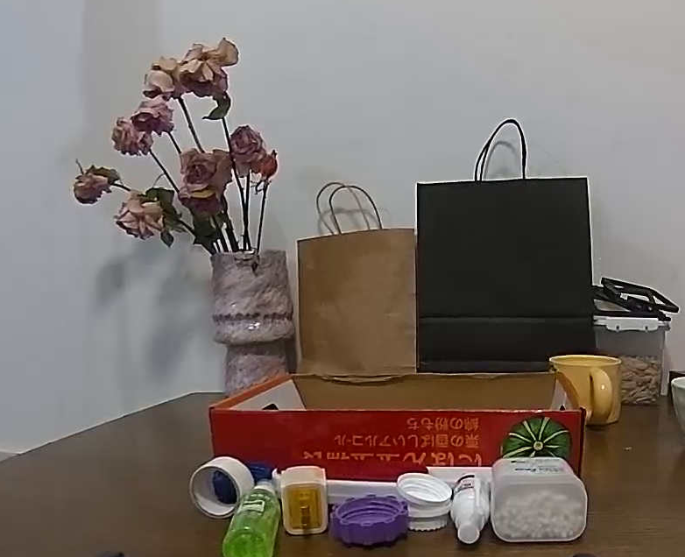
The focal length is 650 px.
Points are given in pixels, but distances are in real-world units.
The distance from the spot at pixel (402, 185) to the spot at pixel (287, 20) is 386 mm.
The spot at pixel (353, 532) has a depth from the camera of 411 mm.
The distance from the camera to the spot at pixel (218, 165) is 953 mm.
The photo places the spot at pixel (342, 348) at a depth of 1026 mm.
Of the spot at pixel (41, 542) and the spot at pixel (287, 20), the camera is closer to the spot at pixel (41, 542).
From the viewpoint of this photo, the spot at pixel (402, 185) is 1072 mm away.
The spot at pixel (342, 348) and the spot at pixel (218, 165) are 343 mm apart.
